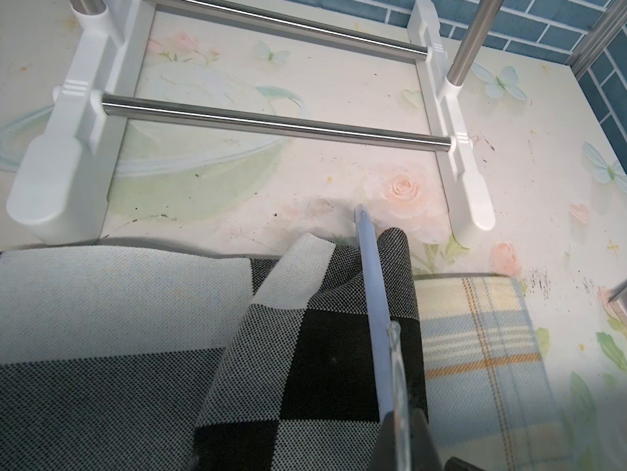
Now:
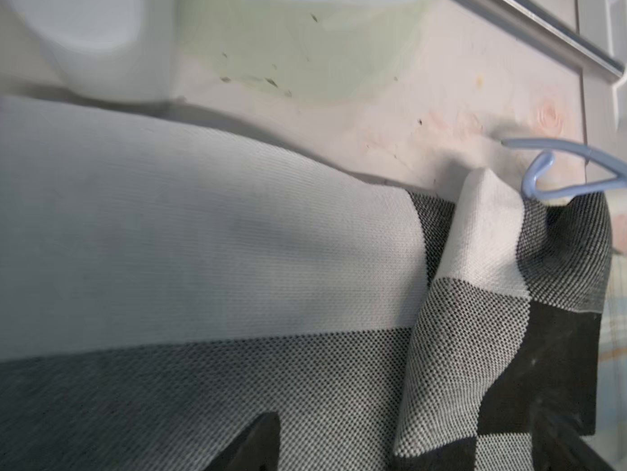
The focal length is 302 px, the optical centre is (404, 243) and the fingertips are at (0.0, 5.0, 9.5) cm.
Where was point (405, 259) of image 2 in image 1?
[234, 300]
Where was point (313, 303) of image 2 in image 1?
[158, 333]
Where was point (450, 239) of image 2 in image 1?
[264, 281]
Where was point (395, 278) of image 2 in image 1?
[225, 313]
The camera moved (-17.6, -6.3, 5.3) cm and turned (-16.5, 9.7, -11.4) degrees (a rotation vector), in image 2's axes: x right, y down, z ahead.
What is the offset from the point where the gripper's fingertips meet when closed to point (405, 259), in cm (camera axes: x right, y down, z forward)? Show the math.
In image 1: (234, 300)
Lens distortion: small
Corrected for the turn = (234, 300) rotated by (16.5, -9.7, 11.4) degrees = (158, 169)
Disparity in x = 158 - 405 = -247 px
Pixels from centre = 158 - 404 = -246 px
Depth = (focal length * move right - pixels from centre * move ahead) / disparity = (302 * (-17.6) - (-246) * 5.3) / (-247) = (-5315.2 - (-1303.8)) / (-247) = -4011.4 / (-247) = 16.2 cm
Right of the camera = (x - centre x) * depth / focal length = (405 - 404) * 16.2 / 302 = 0.1 cm
Down from the camera = (y - centre y) * depth / focal length = (259 - 243) * 16.2 / 302 = 0.9 cm
From the fingertips = (right, down, depth) - fingertips = (0.1, 0.9, 16.2) - (0.0, 5.0, 9.5) = (0.1, -4.1, 6.7) cm
Between the fingers? no
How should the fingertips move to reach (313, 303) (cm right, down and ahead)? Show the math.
In image 1: (158, 333)
Lens distortion: small
Corrected for the turn = (158, 333) rotated by (16.5, -9.7, 11.4) degrees = (59, 189)
Disparity in x = 59 - 313 = -254 px
Pixels from centre = 59 - 404 = -345 px
Depth = (focal length * move right - pixels from centre * move ahead) / disparity = (302 * (-17.6) - (-345) * 5.3) / (-254) = (-5315.2 - (-1828.5)) / (-254) = -3486.7 / (-254) = 13.7 cm
Right of the camera: about -4.1 cm
Down from the camera: about 2.5 cm
From the fingertips = (right, down, depth) - fingertips = (-4.1, 2.5, 13.7) - (0.0, 5.0, 9.5) = (-4.1, -2.5, 4.2) cm
Between the fingers? no
